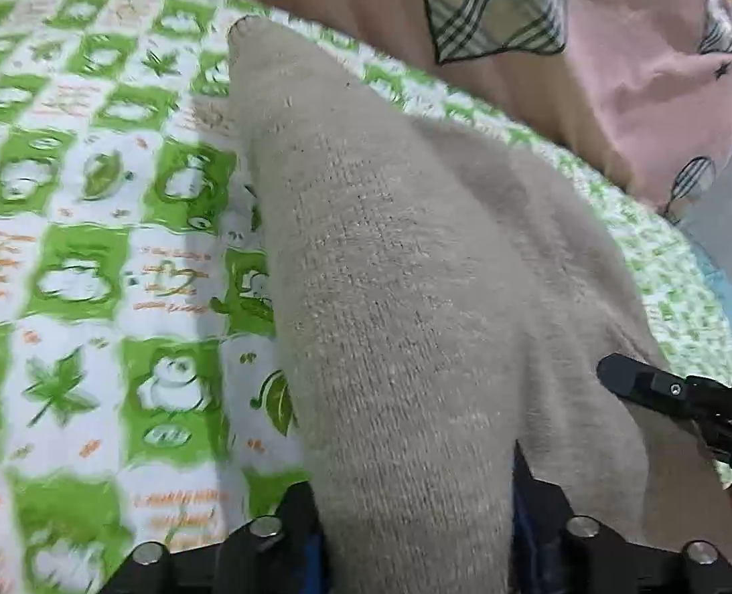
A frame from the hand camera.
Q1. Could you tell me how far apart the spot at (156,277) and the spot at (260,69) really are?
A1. 8.6 cm

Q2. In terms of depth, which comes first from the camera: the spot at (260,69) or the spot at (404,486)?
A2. The spot at (404,486)

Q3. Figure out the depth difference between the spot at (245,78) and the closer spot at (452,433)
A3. 6.4 cm

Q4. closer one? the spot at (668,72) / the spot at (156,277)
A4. The spot at (156,277)

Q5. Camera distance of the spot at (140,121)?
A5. 16.1 cm

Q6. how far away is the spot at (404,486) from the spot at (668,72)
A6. 65.2 cm

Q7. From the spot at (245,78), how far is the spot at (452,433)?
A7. 14.8 cm

